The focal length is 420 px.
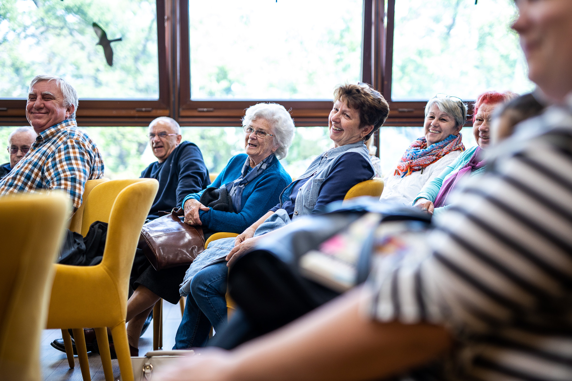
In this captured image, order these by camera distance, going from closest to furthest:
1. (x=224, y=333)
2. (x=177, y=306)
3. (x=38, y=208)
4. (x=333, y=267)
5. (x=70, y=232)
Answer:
(x=333, y=267) < (x=224, y=333) < (x=38, y=208) < (x=70, y=232) < (x=177, y=306)

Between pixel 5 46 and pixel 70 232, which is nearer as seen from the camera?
pixel 70 232

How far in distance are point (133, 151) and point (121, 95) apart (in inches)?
20.6

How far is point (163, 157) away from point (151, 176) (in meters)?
0.18

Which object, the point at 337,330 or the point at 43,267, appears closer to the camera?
the point at 337,330

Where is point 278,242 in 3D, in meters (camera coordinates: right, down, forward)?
(-0.01, 0.07, 0.59)

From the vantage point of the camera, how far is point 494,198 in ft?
1.27

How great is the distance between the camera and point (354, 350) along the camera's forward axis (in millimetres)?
423

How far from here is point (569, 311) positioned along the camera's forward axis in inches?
16.1

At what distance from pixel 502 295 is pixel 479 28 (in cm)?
426

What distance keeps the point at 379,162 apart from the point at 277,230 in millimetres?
1329

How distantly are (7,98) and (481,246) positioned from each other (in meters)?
4.49

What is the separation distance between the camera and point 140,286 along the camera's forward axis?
7.22ft

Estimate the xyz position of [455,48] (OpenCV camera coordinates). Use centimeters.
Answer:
(160, -134, 398)

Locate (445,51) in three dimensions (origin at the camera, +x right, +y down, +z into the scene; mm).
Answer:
(1502, -1313, 3982)

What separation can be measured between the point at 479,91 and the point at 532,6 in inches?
158

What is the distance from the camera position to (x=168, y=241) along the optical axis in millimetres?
2074

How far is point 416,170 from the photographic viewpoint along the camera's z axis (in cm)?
278

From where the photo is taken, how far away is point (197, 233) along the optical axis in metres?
2.21

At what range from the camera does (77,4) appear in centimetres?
383

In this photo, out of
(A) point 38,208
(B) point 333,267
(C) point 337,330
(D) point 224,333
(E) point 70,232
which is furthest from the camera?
(E) point 70,232

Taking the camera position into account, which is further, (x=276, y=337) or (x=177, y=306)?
(x=177, y=306)

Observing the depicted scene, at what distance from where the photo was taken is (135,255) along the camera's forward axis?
2242 millimetres
